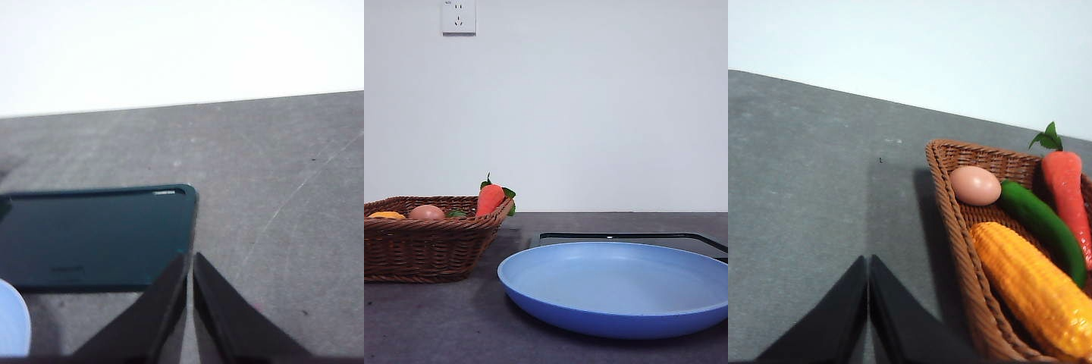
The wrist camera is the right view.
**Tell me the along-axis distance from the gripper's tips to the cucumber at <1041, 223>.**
Approximately 21.6 centimeters.

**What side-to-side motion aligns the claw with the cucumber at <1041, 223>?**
Close to 17.8 centimeters to the right.

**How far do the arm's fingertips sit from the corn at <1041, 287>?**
17.3 centimeters from the fingertips.

